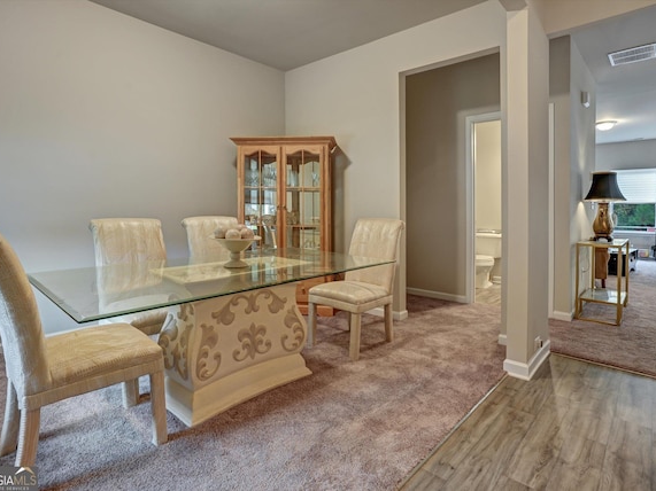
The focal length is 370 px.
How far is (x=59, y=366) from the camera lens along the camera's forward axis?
1.41 m

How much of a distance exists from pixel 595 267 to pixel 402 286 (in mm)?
2480

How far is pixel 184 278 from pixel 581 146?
13.7ft

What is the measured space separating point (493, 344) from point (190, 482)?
92.0 inches

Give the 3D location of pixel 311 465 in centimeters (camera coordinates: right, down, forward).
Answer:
(-7, 91, 152)

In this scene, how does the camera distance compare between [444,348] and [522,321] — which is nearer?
[522,321]

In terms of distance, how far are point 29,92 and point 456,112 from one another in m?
3.96

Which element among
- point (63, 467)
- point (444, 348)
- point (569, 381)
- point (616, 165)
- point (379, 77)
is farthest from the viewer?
point (616, 165)

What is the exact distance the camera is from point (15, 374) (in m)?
1.40

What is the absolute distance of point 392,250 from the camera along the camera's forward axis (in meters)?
3.01

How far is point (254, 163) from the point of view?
3.84 m

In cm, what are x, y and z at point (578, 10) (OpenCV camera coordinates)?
(166, -155, 241)

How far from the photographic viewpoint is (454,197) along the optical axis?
4257 mm

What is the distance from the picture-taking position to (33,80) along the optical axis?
8.97 feet

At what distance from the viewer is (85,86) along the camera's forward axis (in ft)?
9.76

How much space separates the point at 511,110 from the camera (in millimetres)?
2282

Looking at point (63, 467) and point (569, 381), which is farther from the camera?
point (569, 381)

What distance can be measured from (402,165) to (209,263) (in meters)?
2.10

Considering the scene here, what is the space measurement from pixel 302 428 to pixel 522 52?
2485 mm

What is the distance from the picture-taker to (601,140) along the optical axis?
832 cm

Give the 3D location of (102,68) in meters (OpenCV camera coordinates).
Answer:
(-1.86, -1.47, 3.06)

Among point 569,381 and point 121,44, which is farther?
point 121,44

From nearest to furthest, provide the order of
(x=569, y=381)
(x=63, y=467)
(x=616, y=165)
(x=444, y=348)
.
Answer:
(x=63, y=467) < (x=569, y=381) < (x=444, y=348) < (x=616, y=165)
